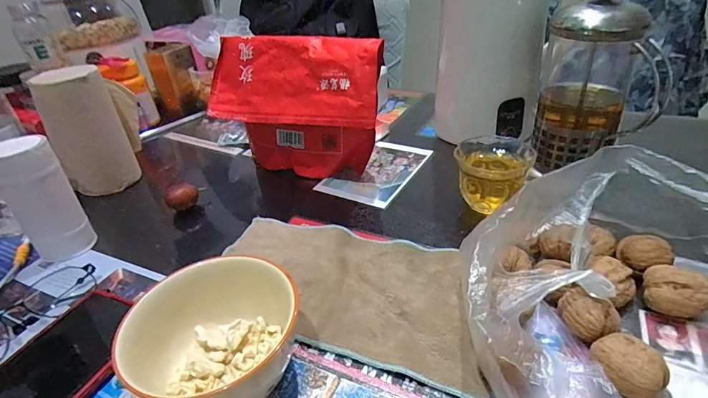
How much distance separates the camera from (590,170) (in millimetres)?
317

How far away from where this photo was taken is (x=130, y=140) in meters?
0.561

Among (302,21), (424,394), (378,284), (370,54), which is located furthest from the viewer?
(302,21)

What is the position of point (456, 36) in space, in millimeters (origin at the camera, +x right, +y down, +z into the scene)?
(136, -214, 530)

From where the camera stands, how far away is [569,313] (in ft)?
0.949

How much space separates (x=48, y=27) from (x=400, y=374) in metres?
0.736

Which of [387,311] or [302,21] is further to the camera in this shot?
[302,21]

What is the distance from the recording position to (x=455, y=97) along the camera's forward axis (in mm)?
568

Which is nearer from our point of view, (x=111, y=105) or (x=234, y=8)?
(x=111, y=105)

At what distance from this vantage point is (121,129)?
0.535 metres

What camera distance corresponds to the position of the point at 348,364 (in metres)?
0.299

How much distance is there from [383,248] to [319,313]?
95 mm

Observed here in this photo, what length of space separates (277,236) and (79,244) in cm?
21.8

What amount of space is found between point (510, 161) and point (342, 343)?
0.279 metres

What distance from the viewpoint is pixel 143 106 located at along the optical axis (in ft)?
2.268

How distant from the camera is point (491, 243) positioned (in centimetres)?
27.6

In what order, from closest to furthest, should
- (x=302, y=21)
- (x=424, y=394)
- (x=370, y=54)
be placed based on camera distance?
1. (x=424, y=394)
2. (x=370, y=54)
3. (x=302, y=21)

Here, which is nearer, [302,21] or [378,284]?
[378,284]

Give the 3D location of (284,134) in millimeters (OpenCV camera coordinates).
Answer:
(-86, -80, 501)

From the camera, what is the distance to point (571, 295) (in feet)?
0.968

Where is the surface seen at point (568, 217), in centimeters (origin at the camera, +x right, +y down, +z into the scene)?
(16.3, 1.4, 30.6)

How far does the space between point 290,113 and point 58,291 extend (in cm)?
29.4

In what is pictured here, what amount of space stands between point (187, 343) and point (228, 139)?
0.388m
